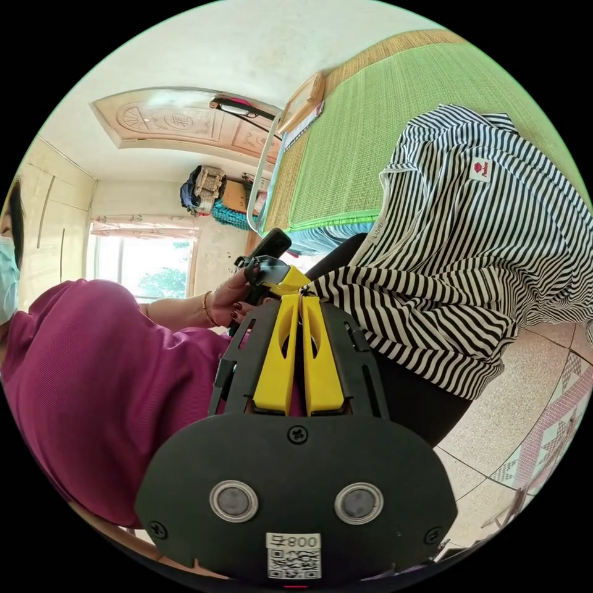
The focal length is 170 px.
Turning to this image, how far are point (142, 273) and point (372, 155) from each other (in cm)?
359.1

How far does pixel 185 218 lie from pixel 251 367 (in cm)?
315.8

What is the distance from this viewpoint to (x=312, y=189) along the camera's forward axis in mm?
462

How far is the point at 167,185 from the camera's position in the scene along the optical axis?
2.049 metres

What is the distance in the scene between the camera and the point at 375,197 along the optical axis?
272 millimetres

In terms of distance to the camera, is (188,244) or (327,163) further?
(188,244)

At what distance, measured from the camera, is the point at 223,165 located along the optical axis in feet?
5.377

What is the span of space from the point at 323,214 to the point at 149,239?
10.890 ft

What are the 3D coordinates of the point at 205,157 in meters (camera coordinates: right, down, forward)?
(-1.048, -1.661, 1.446)

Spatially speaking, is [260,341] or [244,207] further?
[244,207]

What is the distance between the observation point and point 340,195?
0.355 metres

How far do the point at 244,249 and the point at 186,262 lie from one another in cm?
105.2

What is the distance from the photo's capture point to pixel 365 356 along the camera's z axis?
7.5 centimetres

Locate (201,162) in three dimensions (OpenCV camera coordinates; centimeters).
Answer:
(-115.8, -170.0, 155.0)

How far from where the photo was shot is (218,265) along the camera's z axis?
2747mm

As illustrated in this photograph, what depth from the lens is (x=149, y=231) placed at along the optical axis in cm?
216.7

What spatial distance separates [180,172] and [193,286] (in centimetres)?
186.2

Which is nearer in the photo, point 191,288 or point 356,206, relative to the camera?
point 356,206

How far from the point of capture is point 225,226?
8.633 feet

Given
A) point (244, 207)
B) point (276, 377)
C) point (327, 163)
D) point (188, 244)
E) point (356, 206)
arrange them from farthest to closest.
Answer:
1. point (188, 244)
2. point (244, 207)
3. point (327, 163)
4. point (356, 206)
5. point (276, 377)

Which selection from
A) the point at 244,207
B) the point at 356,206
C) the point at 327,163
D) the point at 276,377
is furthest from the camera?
the point at 244,207

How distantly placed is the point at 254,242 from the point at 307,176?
2.379 m

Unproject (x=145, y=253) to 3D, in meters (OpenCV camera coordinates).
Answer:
(-2.642, -0.827, 2.307)
